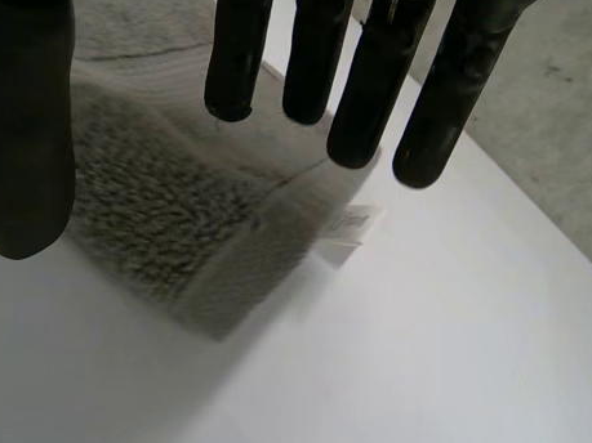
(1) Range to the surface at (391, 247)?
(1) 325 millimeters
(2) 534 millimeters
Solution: 1
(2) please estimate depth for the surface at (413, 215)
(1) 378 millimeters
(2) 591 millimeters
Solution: 1
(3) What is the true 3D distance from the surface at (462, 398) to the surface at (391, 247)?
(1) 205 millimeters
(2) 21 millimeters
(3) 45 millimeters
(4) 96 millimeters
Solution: 4
